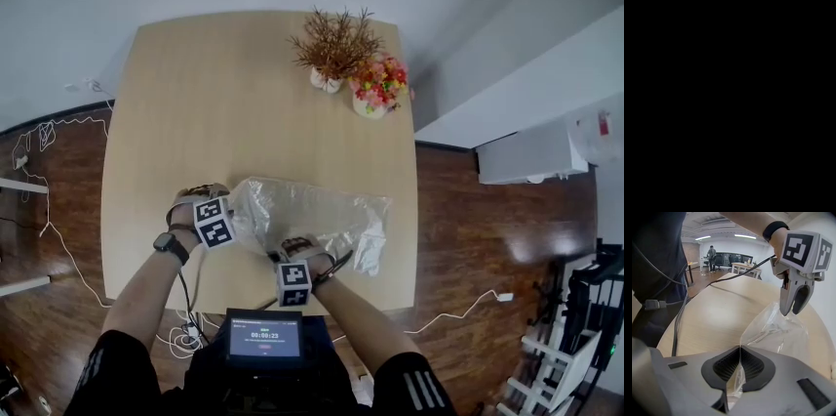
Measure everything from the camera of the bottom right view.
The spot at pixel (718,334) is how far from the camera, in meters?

It's roughly 0.123 m from the lens.

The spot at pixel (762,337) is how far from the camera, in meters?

It's roughly 0.129 m from the lens.

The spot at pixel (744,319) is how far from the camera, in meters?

It's roughly 0.156 m from the lens.

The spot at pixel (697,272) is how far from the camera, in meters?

It's roughly 2.790 m from the lens.

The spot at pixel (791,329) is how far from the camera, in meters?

It's roughly 0.138 m from the lens.

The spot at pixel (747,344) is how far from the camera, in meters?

It's roughly 0.121 m from the lens.

